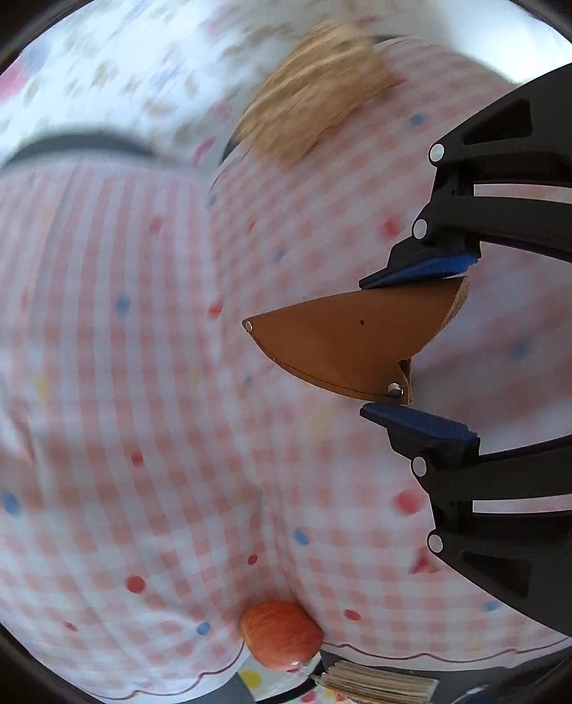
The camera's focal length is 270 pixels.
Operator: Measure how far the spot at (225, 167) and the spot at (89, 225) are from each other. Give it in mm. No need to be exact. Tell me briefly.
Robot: A straight line from the spot at (225, 167) to the spot at (89, 225) would be 196mm long.
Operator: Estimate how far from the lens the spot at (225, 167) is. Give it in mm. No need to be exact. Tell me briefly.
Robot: Along the camera's viewing axis, the spot at (225, 167) is 295mm out.
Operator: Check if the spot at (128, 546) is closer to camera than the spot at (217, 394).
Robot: Yes
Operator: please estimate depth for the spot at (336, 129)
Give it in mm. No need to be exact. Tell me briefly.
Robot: The spot at (336, 129) lies at roughly 182mm from the camera.
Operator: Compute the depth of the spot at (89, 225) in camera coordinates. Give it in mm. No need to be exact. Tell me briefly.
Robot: The spot at (89, 225) is at a depth of 185mm.
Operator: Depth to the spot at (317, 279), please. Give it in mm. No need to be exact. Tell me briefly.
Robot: The estimated depth of the spot at (317, 279) from the camera is 176mm.
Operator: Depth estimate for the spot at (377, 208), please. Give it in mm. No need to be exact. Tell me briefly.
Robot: The estimated depth of the spot at (377, 208) from the camera is 151mm.
